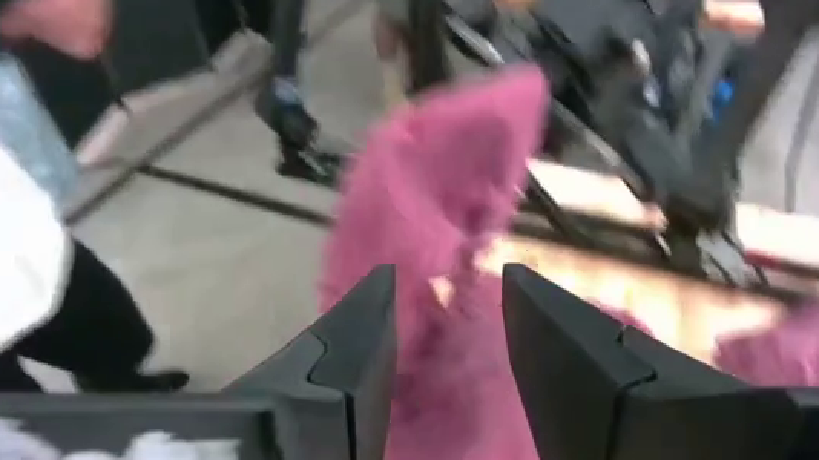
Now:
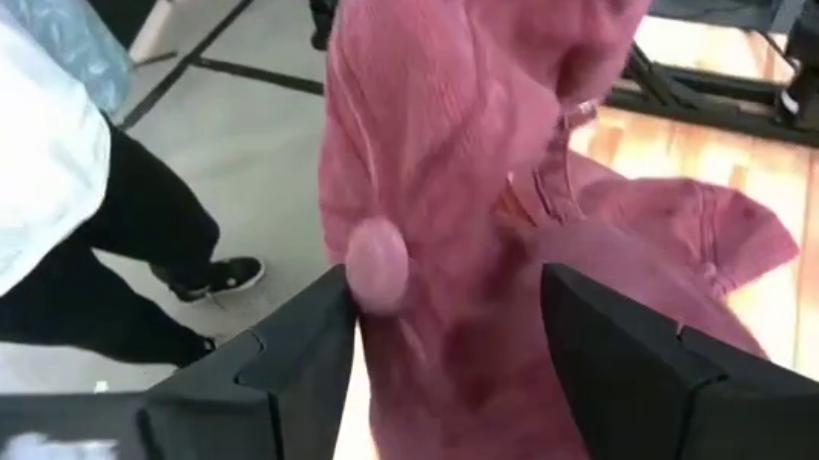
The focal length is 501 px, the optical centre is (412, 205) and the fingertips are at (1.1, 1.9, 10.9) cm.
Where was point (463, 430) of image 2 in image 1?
[404, 440]
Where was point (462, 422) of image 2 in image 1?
[403, 435]
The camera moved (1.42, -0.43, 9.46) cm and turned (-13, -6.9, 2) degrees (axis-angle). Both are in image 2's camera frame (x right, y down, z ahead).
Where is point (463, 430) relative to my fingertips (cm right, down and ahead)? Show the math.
In image 1: (404, 440)
Lens distortion: small
Corrected for the turn = (404, 440) rotated by (13, 6.9, -2) degrees = (469, 313)
Parallax in y = 313 - 430 = -117 px
Pixels from centre = 313 - 205 = 108 px
Depth = (focal length * move down - pixels from centre * move ahead) / parallax = (501 * (-0.43) - 108 * 9.46) / (-117) = (-215.43 - 1021.68) / (-117) = -1237.11 / (-117) = 10.6 cm
Right of the camera = (x - centre x) * depth / focal length = (463 - 412) * 10.6 / 501 = 1.1 cm
Down from the camera = (y - centre y) * depth / focal length = (430 - 205) * 10.6 / 501 = 4.8 cm
Offset = (right, down, depth) - fingertips = (1.1, 4.8, 10.6) - (1.1, 1.9, 10.9) = (0.0, 2.9, -0.3) cm
Would the fingertips close on that exact spot? no
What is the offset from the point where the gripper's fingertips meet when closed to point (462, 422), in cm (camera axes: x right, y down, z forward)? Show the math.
In image 1: (403, 435)
Lens distortion: small
Corrected for the turn = (403, 435) rotated by (13, 6.9, -2) degrees = (468, 308)
Parallax in y = 308 - 422 = -114 px
Pixels from centre = 308 - 205 = 103 px
Depth = (focal length * move down - pixels from centre * move ahead) / parallax = (501 * (-0.43) - 103 * 9.46) / (-114) = (-215.43 - 974.38) / (-114) = -1189.81 / (-114) = 10.4 cm
Right of the camera = (x - centre x) * depth / focal length = (462 - 412) * 10.4 / 501 = 1.0 cm
Down from the camera = (y - centre y) * depth / focal length = (422 - 205) * 10.4 / 501 = 4.5 cm
Offset = (right, down, depth) - fingertips = (1.0, 4.5, 10.4) - (1.1, 1.9, 10.9) = (-0.1, 2.6, -0.5) cm
Would the fingertips close on that exact spot? no
